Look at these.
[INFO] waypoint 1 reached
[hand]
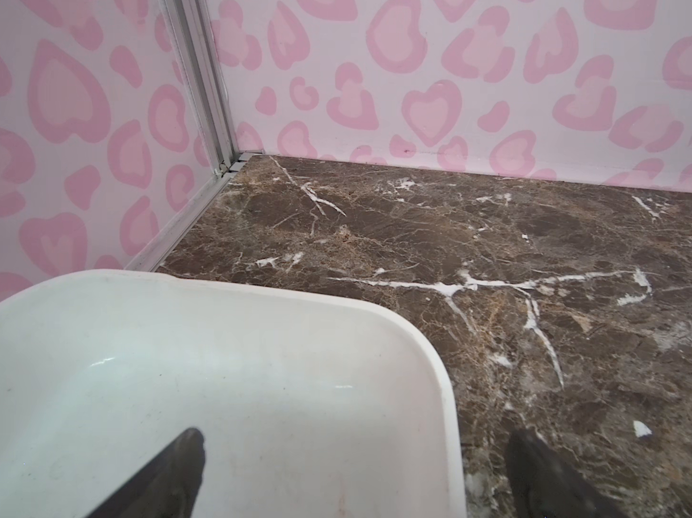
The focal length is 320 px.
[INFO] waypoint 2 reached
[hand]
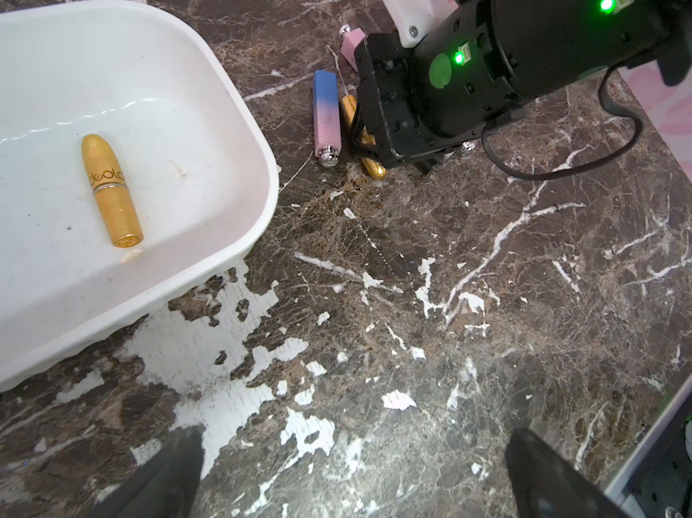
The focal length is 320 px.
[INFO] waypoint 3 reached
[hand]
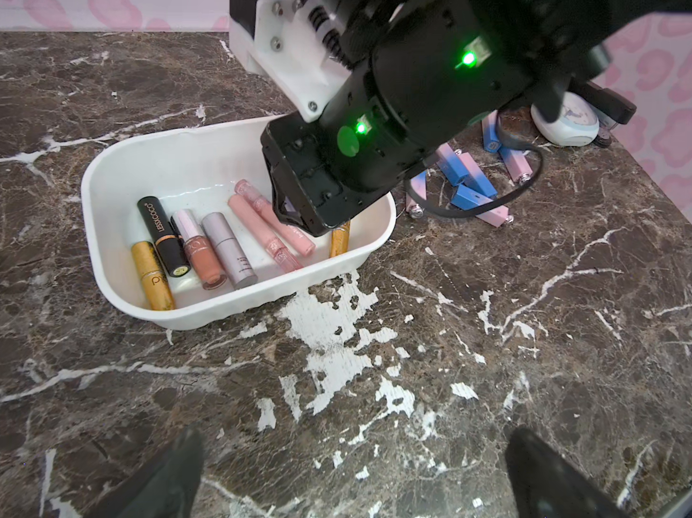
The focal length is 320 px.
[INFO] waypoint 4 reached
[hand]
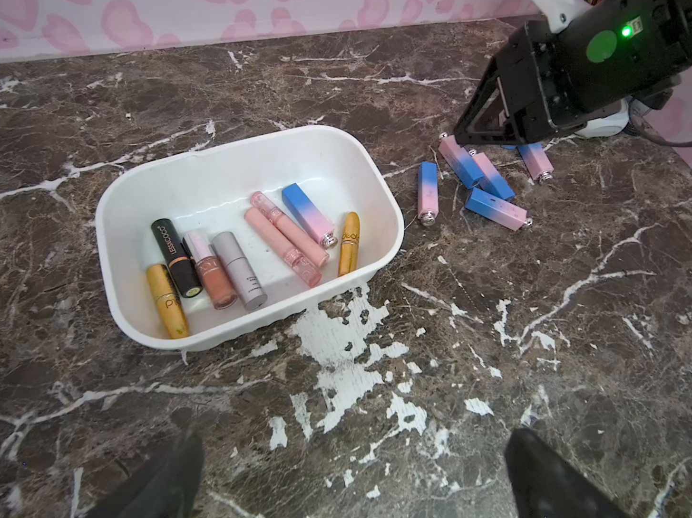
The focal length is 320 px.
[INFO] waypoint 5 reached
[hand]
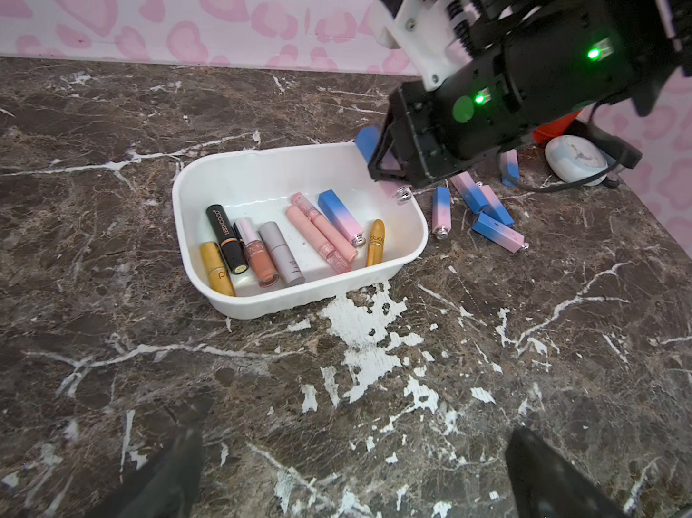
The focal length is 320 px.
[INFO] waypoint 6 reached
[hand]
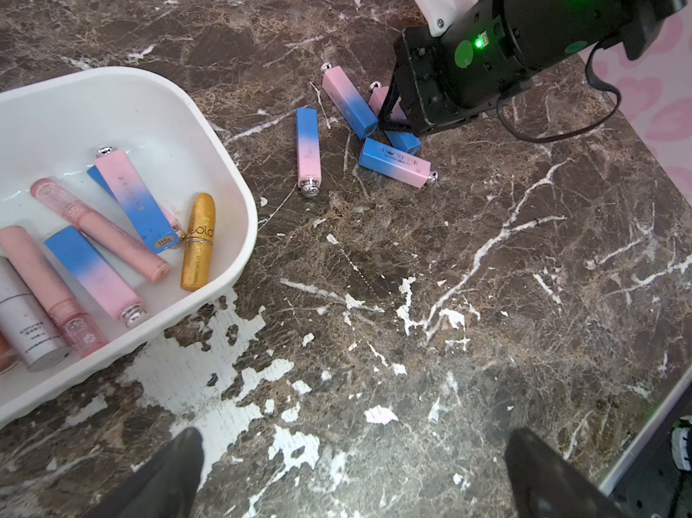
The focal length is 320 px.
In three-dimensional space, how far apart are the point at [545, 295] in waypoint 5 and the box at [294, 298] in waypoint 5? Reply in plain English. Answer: My estimate is 34.2 cm.
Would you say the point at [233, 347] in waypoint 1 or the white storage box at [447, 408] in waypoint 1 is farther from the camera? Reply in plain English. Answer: The point at [233, 347] in waypoint 1 is further.
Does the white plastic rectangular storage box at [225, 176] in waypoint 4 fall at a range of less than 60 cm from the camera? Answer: Yes.
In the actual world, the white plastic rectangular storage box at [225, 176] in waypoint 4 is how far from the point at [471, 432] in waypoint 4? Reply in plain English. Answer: Roughly 33.1 cm.
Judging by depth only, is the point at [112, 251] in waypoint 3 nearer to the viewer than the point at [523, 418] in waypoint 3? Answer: Yes.
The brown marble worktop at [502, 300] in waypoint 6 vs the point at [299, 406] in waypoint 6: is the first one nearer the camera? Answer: No.
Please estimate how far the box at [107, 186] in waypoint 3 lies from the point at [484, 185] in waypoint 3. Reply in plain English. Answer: Estimated: 40.7 cm.
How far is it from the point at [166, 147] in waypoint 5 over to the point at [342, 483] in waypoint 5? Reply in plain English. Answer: Just about 41.1 cm.
